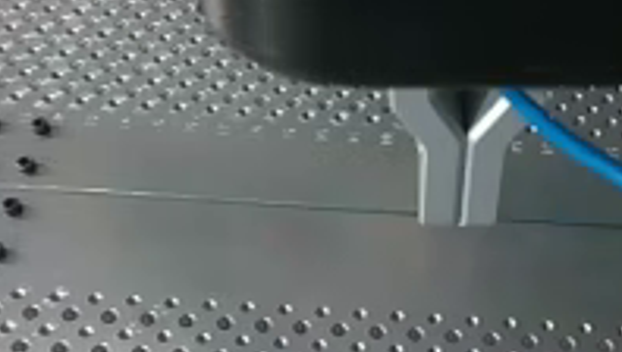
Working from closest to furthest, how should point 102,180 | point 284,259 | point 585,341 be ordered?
1. point 585,341
2. point 284,259
3. point 102,180

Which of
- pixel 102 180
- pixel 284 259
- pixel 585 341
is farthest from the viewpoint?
pixel 102 180

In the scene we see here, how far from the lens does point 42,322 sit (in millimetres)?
505

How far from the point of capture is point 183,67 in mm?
621

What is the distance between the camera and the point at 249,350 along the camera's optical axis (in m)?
0.492

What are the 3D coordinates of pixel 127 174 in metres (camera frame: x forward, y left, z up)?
(0.565, 0.106, 0.001)

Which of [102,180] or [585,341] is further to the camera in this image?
[102,180]

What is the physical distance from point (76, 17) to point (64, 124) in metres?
0.095

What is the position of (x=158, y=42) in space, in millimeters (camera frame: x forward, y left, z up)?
(635, 99, 88)

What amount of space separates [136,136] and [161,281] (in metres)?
0.106

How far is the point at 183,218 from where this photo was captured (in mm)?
545

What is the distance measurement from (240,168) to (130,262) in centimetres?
8.6

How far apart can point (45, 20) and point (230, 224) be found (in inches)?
8.36

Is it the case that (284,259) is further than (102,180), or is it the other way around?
(102,180)

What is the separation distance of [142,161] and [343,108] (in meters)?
0.127

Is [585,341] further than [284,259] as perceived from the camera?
No

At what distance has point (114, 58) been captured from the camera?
2.050 ft

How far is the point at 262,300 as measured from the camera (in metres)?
0.511

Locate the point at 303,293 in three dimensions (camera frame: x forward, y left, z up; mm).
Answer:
(514, 4, -63)

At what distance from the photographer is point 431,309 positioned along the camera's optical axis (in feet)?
1.661

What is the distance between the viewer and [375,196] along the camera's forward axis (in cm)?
55.4

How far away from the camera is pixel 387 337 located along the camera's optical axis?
496 mm

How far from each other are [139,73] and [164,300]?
17.1 centimetres
